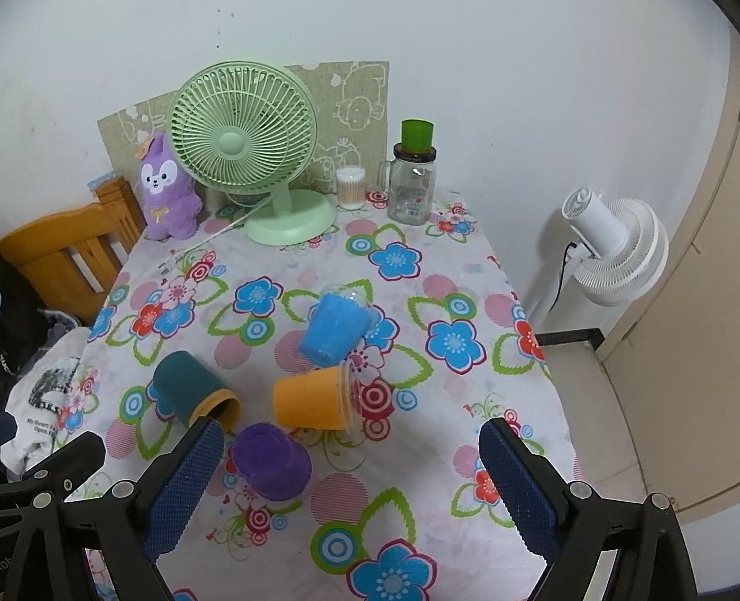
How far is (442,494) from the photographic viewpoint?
0.286 metres

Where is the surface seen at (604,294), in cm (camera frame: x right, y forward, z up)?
(53.8, 60.4, 2.8)

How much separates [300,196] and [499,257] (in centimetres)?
56.7

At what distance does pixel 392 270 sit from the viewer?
50.8cm

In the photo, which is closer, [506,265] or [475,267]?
[475,267]

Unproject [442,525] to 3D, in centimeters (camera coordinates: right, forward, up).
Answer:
(7.7, 26.3, -22.2)

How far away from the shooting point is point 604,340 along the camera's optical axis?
3.908ft

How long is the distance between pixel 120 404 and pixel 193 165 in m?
0.358

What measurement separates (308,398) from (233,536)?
0.173 meters

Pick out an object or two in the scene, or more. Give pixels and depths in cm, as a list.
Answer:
- green desk fan (247,143): 37.0 cm
- purple cup (271,460): 23.9 cm
- blue cup (334,325): 36.2 cm
- white fan (612,249): 59.3 cm
- orange cup (310,397): 30.0 cm

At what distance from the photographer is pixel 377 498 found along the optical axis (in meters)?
0.284

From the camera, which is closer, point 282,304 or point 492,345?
point 492,345

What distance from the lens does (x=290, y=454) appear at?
9.59 inches

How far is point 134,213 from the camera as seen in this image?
582 millimetres

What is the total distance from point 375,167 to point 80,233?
73.7cm

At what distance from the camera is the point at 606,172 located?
2.175 feet

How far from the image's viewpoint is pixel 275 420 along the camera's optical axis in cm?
34.0

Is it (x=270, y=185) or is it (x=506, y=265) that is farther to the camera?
(x=506, y=265)
